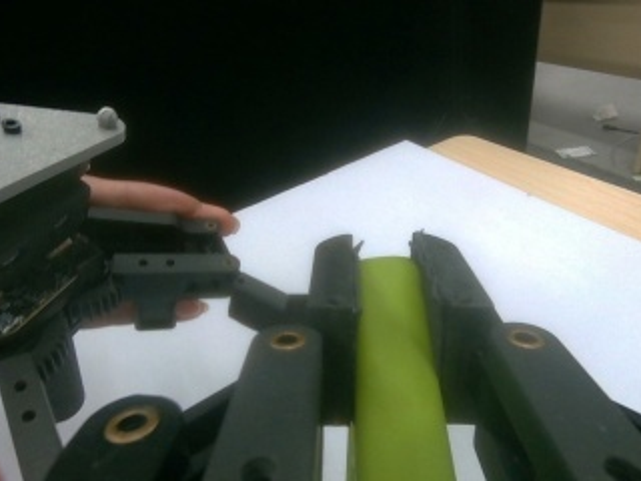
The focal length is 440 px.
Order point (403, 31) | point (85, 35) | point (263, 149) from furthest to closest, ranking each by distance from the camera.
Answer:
point (403, 31) > point (263, 149) > point (85, 35)

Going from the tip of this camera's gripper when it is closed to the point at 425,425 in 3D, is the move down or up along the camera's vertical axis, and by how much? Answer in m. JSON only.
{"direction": "down", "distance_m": 0.024}

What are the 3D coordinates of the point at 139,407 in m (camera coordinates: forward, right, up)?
(0.062, -0.025, -0.023)

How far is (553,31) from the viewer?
1.577 m

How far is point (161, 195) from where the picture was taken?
210mm

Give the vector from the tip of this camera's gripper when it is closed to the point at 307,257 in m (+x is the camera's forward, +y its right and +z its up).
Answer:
(0.288, -0.027, -0.009)

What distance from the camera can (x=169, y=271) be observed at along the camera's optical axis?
0.177m

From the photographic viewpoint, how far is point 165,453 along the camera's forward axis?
0.179 ft

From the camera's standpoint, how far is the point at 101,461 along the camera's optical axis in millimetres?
53

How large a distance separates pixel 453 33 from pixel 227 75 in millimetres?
795

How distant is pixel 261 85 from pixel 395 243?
75.3 centimetres

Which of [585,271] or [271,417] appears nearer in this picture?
[271,417]

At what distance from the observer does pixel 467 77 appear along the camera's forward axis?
1435 mm

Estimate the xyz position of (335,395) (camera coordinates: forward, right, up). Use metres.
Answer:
(0.079, 0.003, -0.028)

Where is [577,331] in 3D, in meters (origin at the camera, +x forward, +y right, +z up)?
(0.277, 0.170, -0.060)

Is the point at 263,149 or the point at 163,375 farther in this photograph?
the point at 263,149

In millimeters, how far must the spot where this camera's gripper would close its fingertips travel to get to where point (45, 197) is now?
121

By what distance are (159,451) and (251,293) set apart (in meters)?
0.133

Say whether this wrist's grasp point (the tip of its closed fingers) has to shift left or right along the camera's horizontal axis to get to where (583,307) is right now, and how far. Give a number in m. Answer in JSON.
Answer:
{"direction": "right", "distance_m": 0.168}

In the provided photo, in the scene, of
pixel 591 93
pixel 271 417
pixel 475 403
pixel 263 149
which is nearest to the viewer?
pixel 271 417

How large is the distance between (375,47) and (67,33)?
78.8cm

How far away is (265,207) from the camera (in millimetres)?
486

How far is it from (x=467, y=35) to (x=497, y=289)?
1287 mm

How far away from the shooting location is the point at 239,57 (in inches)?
37.82

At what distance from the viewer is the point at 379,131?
1345 mm

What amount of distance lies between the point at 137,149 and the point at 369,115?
2.253ft
